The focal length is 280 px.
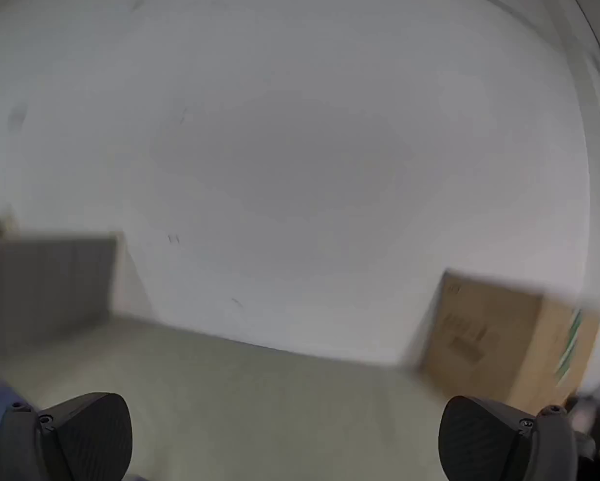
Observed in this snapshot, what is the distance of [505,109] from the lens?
1.258m

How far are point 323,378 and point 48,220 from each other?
1524 mm

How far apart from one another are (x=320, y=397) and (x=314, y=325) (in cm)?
42.0

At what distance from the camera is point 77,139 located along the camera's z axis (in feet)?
3.478

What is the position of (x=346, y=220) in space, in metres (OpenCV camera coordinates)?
(0.198, -0.088, 1.182)

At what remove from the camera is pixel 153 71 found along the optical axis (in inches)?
43.33

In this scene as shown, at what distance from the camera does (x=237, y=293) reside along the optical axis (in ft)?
3.724

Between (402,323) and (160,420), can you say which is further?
(402,323)

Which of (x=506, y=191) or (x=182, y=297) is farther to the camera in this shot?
(x=506, y=191)

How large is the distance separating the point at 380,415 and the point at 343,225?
76.3cm

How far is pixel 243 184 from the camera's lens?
3.750 feet

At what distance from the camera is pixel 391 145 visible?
1203 millimetres

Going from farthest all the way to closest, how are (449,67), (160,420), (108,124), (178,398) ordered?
(449,67), (108,124), (178,398), (160,420)

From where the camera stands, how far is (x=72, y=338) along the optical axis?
27.17 inches

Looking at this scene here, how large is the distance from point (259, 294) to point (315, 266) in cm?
26.5

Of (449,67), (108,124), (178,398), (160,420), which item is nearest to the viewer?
(160,420)

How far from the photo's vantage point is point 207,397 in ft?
2.028

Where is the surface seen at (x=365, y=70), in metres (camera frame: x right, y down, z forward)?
(0.326, -0.845, 1.195)

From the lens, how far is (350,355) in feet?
3.860

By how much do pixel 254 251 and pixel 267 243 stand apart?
6.2cm

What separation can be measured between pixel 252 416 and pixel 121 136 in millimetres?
1291

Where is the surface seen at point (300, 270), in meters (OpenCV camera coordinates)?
(0.001, 0.126, 1.162)
